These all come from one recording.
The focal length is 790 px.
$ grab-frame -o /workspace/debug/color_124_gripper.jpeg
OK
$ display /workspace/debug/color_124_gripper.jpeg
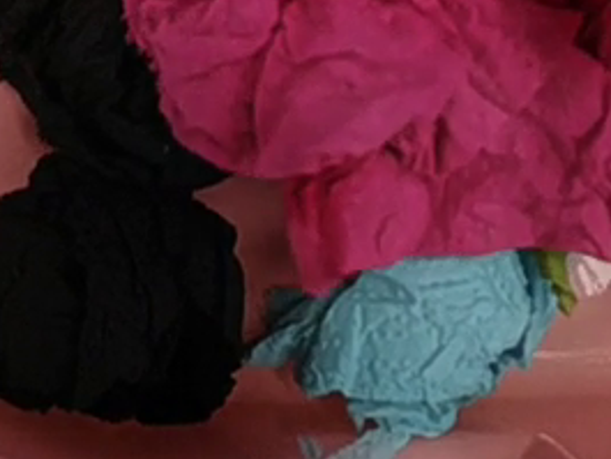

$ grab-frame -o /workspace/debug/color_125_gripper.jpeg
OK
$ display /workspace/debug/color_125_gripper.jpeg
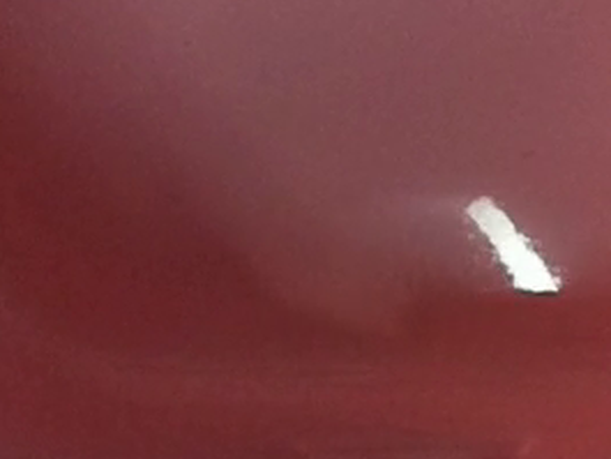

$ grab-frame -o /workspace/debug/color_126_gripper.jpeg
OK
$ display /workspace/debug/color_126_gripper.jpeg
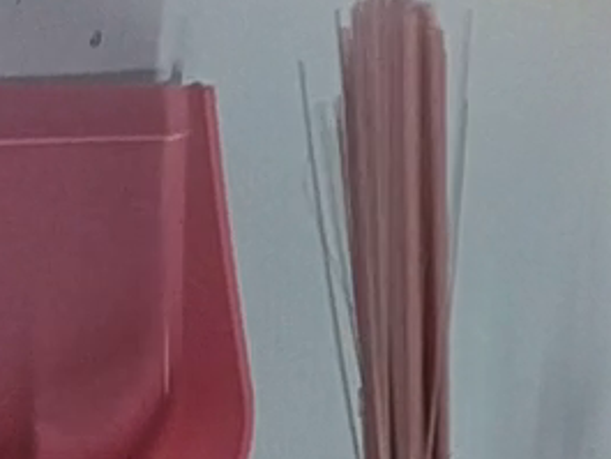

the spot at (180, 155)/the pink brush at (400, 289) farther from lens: The spot at (180, 155)
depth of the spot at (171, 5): 23.1 centimeters
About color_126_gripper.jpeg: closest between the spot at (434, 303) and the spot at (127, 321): The spot at (434, 303)
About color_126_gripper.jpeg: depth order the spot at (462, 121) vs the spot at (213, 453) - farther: The spot at (462, 121)
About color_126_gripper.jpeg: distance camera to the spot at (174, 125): 23.5 centimeters
